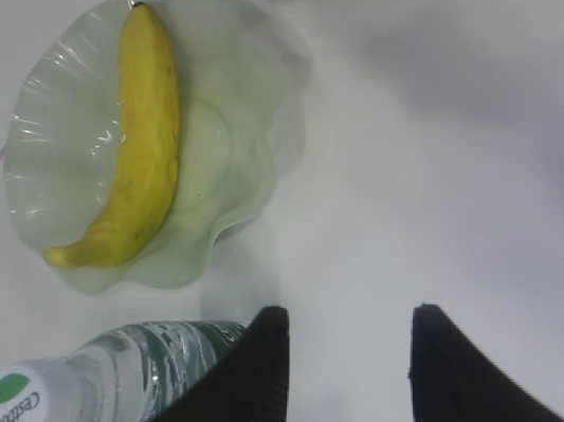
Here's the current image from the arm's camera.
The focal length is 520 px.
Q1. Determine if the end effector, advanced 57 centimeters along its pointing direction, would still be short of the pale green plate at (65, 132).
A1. no

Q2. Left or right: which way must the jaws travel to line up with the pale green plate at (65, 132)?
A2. left

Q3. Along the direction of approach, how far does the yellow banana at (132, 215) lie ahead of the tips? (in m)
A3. 0.221 meters

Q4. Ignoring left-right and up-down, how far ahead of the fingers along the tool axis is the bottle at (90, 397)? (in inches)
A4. 2.5 inches

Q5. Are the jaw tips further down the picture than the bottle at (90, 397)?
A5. no

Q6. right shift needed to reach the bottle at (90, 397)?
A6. no

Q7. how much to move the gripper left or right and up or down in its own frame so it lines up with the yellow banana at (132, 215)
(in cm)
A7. left 14.1 centimeters and down 5.8 centimeters

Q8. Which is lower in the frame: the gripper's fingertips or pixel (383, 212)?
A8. the gripper's fingertips

